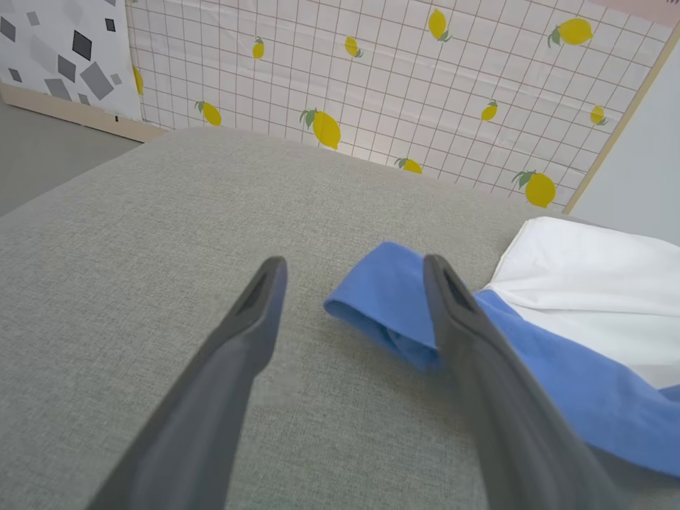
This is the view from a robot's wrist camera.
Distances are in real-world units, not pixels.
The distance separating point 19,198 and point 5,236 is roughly 74.5 cm.
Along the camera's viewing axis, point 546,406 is 6.0 cm out.
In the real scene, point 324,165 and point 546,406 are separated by 35.5 cm, point to point.
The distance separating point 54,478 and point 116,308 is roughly 8.7 cm.
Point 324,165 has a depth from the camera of 38.7 cm.
